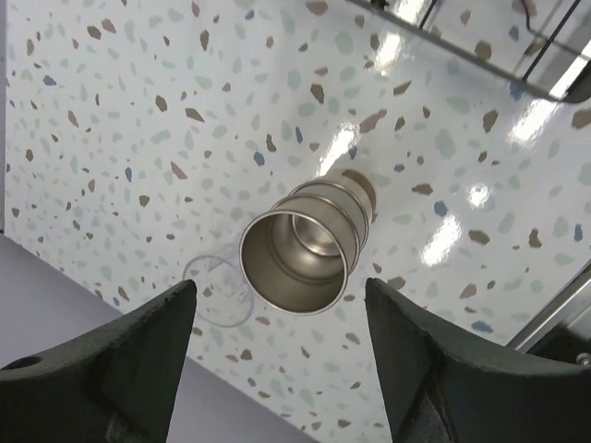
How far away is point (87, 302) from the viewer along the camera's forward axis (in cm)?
58.2

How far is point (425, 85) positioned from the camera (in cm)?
31.9

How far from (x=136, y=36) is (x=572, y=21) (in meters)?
0.412

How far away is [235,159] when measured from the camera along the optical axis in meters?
0.406

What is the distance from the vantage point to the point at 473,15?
0.950 feet

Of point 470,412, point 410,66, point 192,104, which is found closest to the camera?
point 470,412

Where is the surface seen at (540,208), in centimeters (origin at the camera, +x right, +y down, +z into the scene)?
(21.5, -1.5, 32.1)

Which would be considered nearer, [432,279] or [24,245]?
[432,279]

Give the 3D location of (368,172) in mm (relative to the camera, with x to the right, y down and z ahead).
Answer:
(68, -52, 361)

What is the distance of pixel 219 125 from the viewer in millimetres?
398

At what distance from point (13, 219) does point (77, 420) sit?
0.664 m

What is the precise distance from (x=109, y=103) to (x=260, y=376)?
0.412m

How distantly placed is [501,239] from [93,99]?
491 mm

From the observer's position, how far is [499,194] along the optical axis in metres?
0.329

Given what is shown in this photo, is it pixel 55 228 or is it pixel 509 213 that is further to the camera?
pixel 55 228

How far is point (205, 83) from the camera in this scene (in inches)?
15.22

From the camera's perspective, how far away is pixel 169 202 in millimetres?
458

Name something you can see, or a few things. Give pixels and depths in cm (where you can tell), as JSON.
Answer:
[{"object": "rack", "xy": [487, 65], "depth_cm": 26.6}, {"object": "clear cup", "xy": [218, 290]}]
